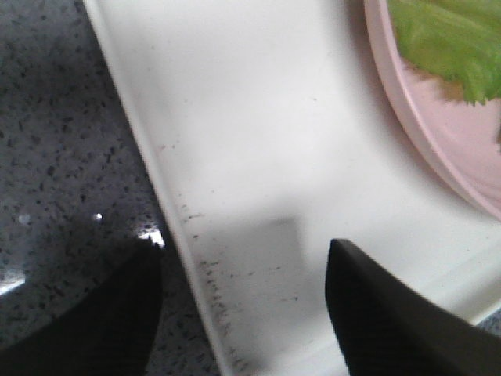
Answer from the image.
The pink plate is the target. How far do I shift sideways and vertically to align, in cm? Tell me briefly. 9.3 centimeters to the right and 2.6 centimeters up.
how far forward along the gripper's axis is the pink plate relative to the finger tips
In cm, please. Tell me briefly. Looks like 5.7 centimeters.
